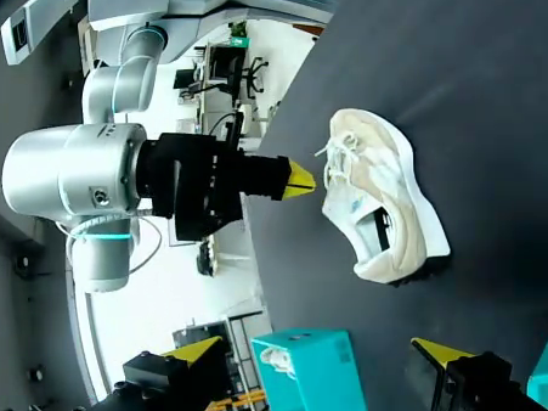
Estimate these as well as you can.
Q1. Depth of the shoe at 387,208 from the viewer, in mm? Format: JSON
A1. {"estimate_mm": 271}

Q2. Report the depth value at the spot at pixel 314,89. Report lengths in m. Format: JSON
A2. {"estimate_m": 0.569}

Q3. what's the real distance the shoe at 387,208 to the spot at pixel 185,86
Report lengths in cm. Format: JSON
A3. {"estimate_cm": 491.6}

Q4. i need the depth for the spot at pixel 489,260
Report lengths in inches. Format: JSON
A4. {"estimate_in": 8.3}

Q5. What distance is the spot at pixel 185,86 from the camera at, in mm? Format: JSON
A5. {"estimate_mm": 4248}

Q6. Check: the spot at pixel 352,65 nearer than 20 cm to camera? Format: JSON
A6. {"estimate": false}

